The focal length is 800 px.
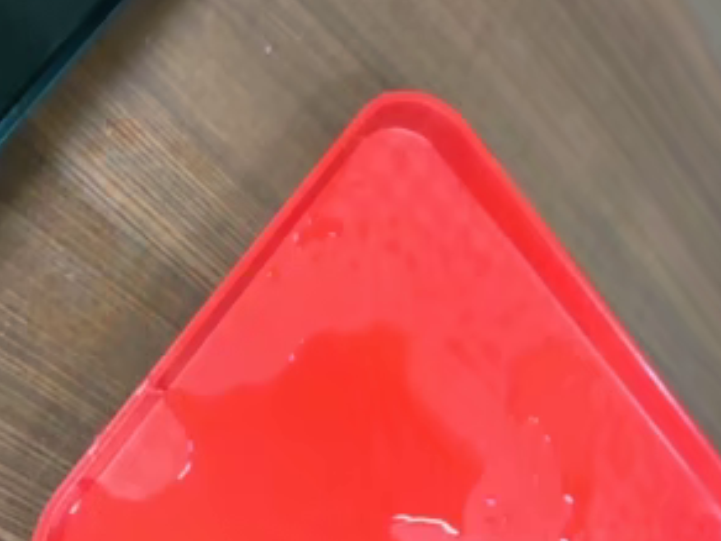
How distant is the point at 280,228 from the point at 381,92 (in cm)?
10.1

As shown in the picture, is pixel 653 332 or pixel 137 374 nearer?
pixel 137 374

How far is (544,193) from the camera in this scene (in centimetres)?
46.1

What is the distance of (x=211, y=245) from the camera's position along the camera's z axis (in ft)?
1.101

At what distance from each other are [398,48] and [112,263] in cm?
18.7

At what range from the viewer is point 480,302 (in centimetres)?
41.8

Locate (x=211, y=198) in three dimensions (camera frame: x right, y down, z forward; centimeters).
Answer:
(-6.3, -3.0, 33.8)

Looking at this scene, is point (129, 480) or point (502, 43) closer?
point (129, 480)

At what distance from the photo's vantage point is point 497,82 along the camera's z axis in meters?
0.448

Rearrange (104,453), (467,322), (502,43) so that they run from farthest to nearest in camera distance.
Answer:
(502,43) > (467,322) > (104,453)

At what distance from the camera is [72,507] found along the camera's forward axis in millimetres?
286

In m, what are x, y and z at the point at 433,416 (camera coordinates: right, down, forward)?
(0.036, 0.072, 0.392)

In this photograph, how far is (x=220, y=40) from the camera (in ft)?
1.151

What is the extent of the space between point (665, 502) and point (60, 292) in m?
0.381

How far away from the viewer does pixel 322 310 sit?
1.186 ft

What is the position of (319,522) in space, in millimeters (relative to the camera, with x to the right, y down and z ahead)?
(-18, 111, 347)

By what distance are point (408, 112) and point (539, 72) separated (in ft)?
0.378

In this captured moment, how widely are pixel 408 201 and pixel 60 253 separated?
0.170 meters

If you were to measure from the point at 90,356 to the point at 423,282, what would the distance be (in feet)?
0.547

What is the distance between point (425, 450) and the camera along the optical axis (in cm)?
38.6

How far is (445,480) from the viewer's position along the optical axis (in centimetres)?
39.1

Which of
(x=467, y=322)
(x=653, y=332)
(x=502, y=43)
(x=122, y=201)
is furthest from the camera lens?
(x=653, y=332)
